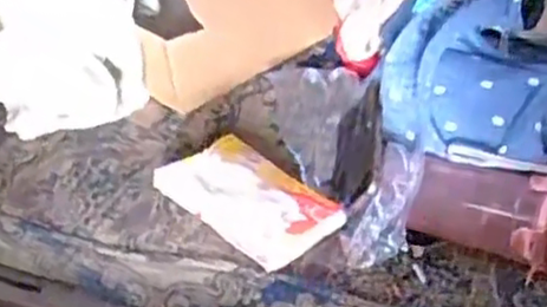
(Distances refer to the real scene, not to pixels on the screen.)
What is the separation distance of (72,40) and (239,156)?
238 mm

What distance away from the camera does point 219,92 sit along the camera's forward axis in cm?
91.9

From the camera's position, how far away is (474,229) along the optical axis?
0.69m

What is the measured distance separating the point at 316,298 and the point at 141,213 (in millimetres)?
209

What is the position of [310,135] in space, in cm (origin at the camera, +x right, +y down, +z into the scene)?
(4.1, -2.0, 85.0)

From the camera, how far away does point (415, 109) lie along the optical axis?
760mm

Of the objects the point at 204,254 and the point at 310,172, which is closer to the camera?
the point at 204,254

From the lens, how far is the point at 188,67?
87.9 cm

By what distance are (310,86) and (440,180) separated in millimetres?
238

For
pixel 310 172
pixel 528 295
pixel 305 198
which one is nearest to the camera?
pixel 528 295

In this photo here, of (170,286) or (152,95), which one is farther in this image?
(152,95)

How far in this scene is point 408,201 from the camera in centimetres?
70.8

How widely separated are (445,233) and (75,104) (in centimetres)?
43.3

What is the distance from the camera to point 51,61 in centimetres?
86.9

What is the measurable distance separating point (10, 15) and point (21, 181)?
19.2 cm

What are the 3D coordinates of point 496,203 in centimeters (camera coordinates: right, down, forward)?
(20.1, 4.5, 68.0)

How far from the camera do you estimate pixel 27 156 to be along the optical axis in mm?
869

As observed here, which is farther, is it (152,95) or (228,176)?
(152,95)

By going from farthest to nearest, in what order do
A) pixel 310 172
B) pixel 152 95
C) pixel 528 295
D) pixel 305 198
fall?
pixel 152 95
pixel 310 172
pixel 305 198
pixel 528 295

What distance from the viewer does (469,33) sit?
748mm

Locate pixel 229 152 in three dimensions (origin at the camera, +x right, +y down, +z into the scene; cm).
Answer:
(-4.3, 0.0, 77.2)

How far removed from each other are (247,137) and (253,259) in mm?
170

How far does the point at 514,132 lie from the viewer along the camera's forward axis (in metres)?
0.70
